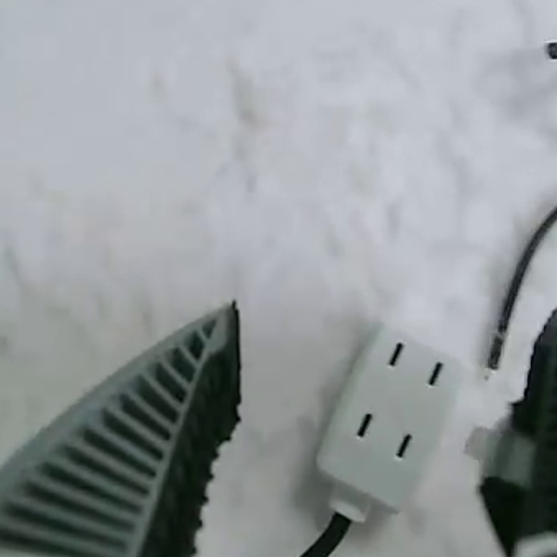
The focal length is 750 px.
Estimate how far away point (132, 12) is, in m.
0.241
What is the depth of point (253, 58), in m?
0.235
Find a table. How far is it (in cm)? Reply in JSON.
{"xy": [4, 43], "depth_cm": 24.5}
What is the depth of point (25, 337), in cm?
22.8
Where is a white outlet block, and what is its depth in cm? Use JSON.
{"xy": [396, 418], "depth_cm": 20.9}
